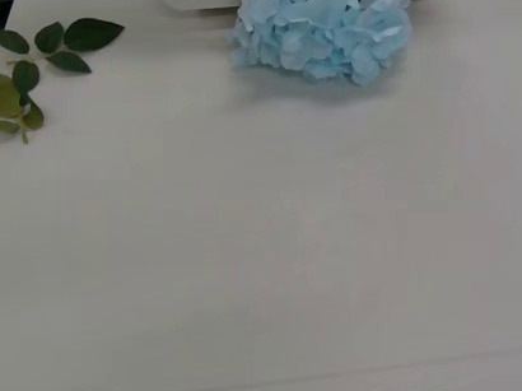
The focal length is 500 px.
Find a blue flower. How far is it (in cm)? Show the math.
Pixel: (283, 17)
Opposite edges: (242, 2), (395, 51)
Size in the image = √((395 − 242)² + (51 − 2)²) = 161 px
Actual size ≈ 17.9 cm
Depth = focal length × actual size ÷ size in the image = 500 × 17.9 ÷ 161 = 55.6 cm
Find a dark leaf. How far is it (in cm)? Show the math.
Pixel: (83, 35)
Opposite edges: (65, 35), (119, 35)
Size in the image = 119 − 65 = 54 px
Actual size ≈ 6.4 cm
Depth = focal length × actual size ÷ size in the image = 500 × 6.4 ÷ 54 = 59.3 cm
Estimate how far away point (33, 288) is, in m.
0.45
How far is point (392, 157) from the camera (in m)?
0.53
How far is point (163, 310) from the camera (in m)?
0.43
